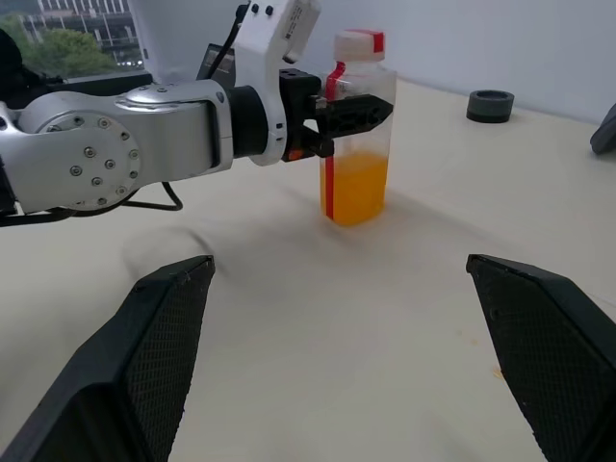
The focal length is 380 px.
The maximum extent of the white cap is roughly 39mm.
